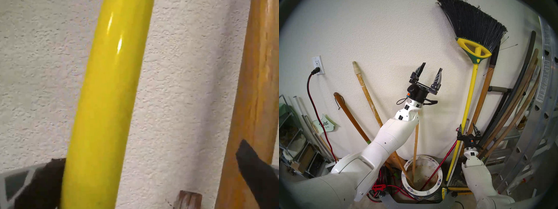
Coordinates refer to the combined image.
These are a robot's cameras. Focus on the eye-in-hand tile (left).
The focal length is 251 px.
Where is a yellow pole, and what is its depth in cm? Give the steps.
Position in the image: (120, 20)
Opposite edges: (81, 92), (134, 102)
Size in pixels = sqrt((134 - 81)^2 + (102 - 92)^2) = 54 px
Physical size ≈ 2.1 cm
Depth = focal length * physical size / size in pixels = 251 * 2.1 / 54 = 9.8 cm
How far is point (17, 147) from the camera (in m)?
0.20
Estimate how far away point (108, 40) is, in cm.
9.7
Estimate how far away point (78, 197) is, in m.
0.09
